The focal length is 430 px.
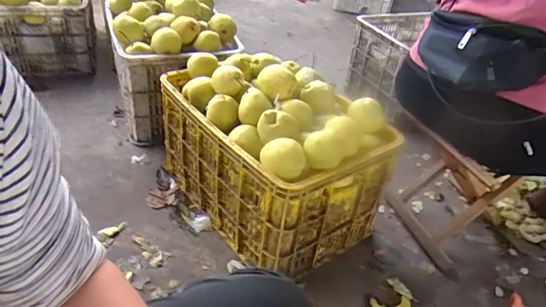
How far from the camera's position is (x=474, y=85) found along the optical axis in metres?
0.838

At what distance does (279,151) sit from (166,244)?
415 millimetres

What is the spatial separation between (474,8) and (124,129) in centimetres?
108.5

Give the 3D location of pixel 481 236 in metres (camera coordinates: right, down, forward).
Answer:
(0.569, 0.228, 1.162)

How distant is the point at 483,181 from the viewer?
89.7 cm

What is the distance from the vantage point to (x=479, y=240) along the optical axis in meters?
1.151

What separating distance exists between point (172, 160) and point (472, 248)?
844 mm

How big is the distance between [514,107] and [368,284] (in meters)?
0.499

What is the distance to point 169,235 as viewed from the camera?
1063 millimetres

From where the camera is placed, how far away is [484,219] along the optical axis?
1213 millimetres

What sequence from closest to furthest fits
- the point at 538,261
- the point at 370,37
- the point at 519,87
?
the point at 519,87
the point at 538,261
the point at 370,37

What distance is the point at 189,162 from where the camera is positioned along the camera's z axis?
110.3cm

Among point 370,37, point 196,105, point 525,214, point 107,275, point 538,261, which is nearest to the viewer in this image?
point 107,275

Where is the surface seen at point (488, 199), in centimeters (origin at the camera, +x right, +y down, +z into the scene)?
(53.7, 11.5, 106.2)

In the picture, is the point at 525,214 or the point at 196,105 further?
the point at 525,214

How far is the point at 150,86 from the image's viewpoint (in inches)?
48.93

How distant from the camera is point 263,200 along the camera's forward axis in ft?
2.839

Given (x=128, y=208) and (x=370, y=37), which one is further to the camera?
(x=370, y=37)

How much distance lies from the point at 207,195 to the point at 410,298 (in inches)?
21.32

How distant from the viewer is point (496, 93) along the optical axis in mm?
827

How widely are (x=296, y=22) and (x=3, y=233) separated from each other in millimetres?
2371

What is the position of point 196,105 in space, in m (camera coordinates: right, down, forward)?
(-0.181, -0.114, 1.007)

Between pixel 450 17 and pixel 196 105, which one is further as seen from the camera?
pixel 196 105
